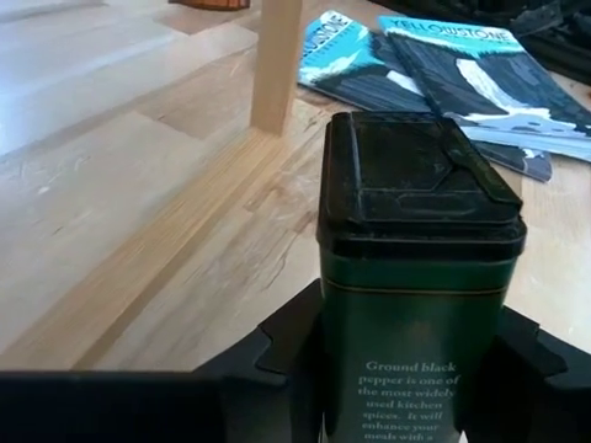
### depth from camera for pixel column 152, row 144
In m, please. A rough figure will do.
Somewhere near 0.21 m.

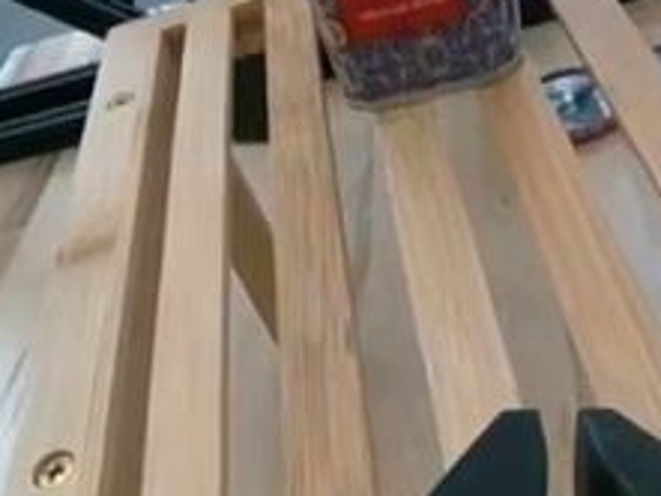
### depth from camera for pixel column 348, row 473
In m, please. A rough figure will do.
Somewhere near 0.16 m.

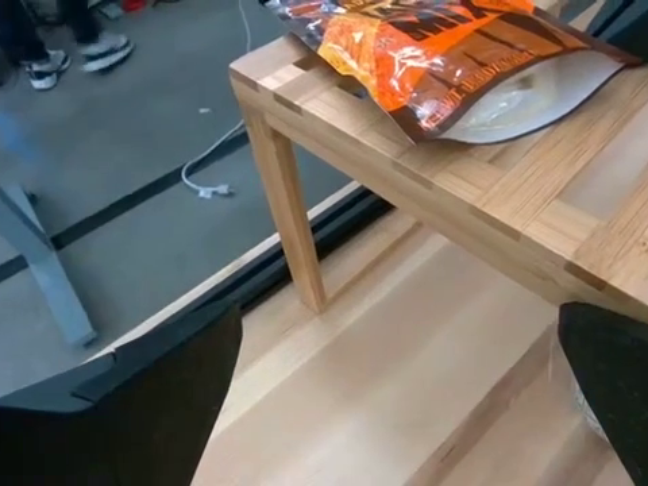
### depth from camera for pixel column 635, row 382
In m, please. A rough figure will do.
Somewhere near 0.08 m.

